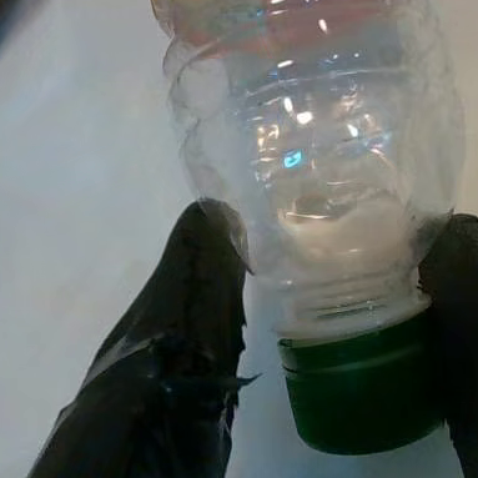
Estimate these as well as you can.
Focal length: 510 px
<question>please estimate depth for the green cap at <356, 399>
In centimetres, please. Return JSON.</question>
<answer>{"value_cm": 8}</answer>
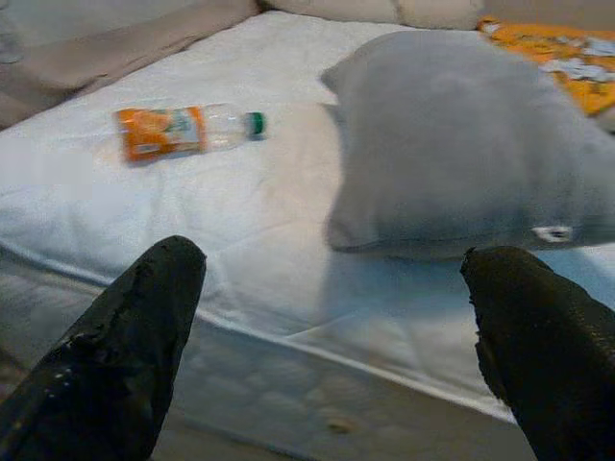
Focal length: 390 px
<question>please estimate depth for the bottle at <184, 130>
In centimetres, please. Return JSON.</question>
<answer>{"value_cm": 46}</answer>
